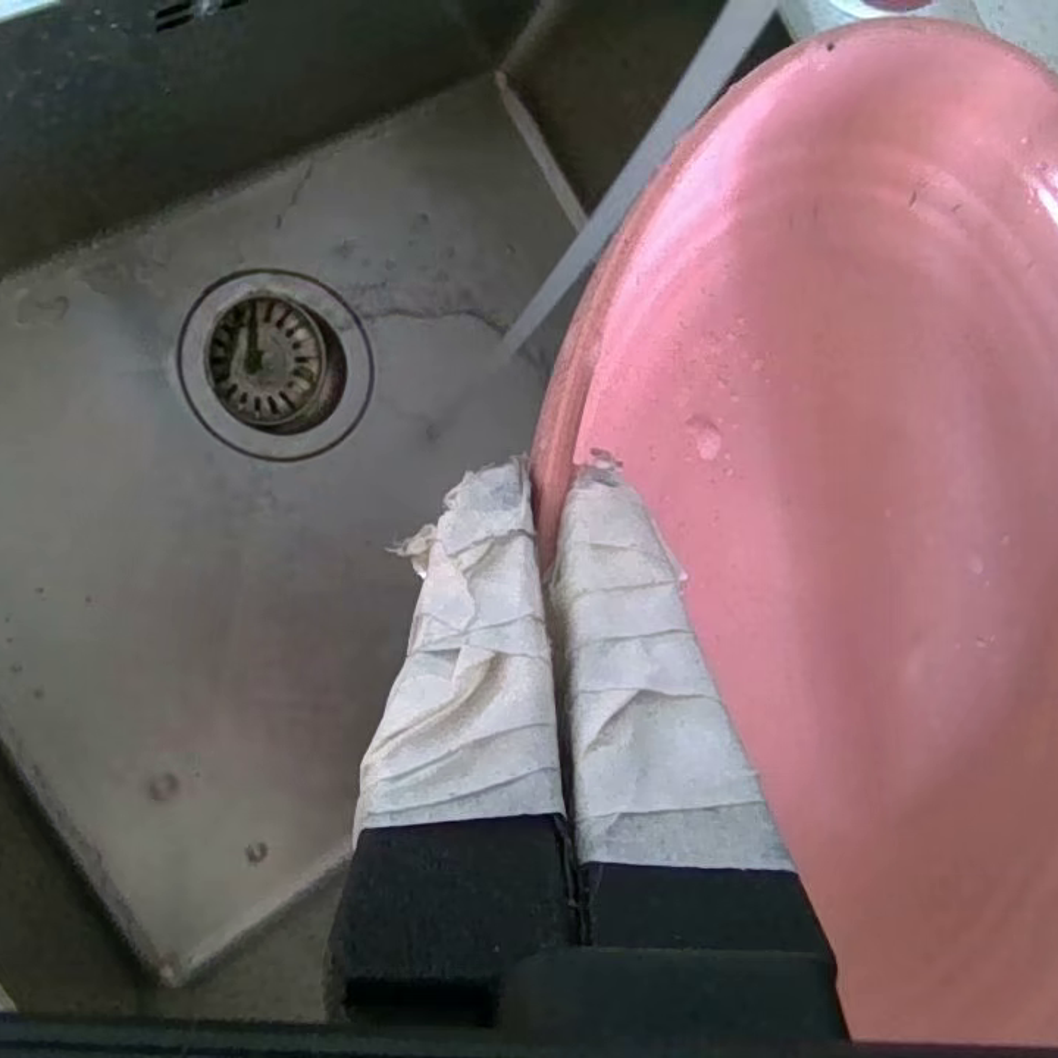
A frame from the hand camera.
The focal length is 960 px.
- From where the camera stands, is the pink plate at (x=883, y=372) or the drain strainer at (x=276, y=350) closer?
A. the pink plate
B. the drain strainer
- A
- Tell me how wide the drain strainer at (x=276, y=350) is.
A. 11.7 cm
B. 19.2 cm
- A
